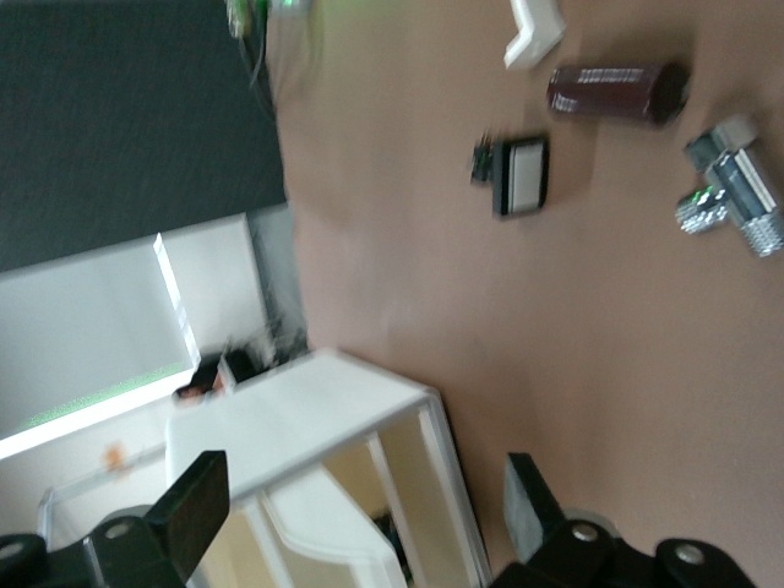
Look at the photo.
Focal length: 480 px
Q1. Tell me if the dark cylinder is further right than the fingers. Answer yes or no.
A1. yes

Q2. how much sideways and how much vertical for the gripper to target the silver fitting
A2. The gripper is lined up with the silver fitting once it moves 6.1 inches right and 4.0 inches up.

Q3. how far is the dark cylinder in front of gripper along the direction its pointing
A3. Looking down the gripper's axis, the fingertips are behind the dark cylinder by 3.0 inches.

